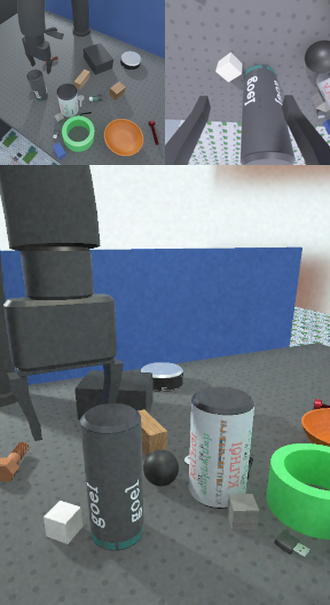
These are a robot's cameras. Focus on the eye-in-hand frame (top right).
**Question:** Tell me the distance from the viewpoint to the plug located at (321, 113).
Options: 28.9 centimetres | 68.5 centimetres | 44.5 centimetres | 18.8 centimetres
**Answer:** 28.9 centimetres

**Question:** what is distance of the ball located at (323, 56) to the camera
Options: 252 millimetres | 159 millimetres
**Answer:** 159 millimetres

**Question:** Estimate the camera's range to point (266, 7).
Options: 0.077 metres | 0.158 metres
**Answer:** 0.158 metres

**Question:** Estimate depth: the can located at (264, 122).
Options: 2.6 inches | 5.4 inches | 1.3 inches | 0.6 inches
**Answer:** 5.4 inches

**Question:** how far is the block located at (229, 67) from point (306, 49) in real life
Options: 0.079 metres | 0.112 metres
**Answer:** 0.112 metres

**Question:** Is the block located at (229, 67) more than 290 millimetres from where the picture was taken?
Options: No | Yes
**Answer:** No

